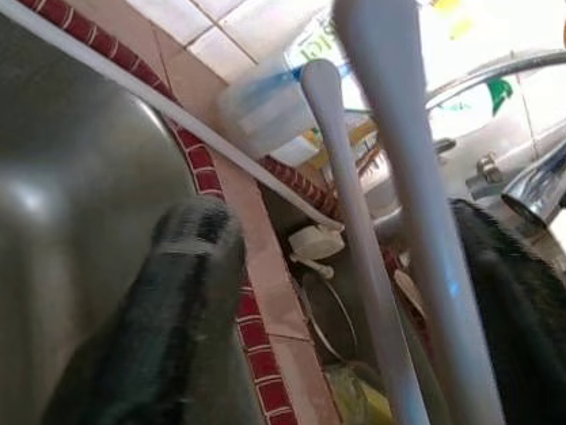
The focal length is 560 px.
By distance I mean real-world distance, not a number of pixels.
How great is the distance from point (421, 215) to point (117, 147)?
351 millimetres

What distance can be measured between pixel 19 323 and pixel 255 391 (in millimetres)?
176

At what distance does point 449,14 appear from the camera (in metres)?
0.493

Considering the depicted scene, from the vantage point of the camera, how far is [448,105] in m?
0.641

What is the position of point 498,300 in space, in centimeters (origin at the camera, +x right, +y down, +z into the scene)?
(2.8, 1.2, 7.1)

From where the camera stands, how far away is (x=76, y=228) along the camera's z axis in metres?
0.412

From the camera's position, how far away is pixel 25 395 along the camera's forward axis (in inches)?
14.29

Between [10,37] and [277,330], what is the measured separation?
241 mm

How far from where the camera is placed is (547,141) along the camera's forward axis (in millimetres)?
886

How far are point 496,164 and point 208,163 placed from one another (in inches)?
24.33

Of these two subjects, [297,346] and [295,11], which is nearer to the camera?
[297,346]

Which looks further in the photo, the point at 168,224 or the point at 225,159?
the point at 225,159

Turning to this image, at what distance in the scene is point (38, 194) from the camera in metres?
0.406

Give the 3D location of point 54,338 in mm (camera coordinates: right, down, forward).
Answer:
(-160, 88, 388)

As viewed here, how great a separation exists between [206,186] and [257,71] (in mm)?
113

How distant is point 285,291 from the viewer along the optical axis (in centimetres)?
41.3

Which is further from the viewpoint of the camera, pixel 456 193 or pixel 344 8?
pixel 456 193

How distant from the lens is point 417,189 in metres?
0.070

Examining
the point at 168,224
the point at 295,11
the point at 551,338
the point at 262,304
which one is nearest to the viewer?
the point at 551,338

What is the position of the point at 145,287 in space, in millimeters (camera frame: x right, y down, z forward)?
(-18, 10, 74)

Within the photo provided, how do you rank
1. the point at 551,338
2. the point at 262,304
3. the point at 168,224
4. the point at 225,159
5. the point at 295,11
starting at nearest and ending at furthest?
the point at 551,338 < the point at 168,224 < the point at 262,304 < the point at 225,159 < the point at 295,11

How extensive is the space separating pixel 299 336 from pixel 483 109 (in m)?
0.385

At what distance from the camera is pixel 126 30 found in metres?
0.392
